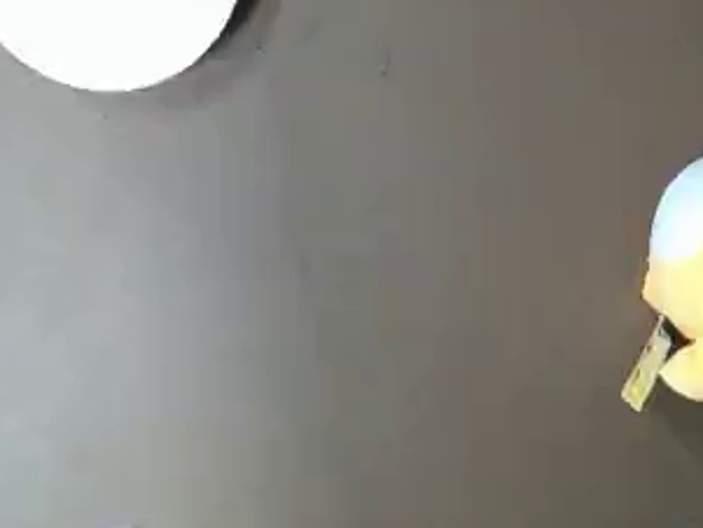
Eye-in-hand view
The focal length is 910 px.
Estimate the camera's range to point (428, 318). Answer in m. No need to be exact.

Around 0.64 m

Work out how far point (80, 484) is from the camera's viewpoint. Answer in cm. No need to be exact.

Around 70 cm

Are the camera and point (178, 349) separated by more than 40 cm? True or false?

True

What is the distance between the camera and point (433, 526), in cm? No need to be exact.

Around 68 cm

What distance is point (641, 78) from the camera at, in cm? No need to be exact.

Around 58 cm

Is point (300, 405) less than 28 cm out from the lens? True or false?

False

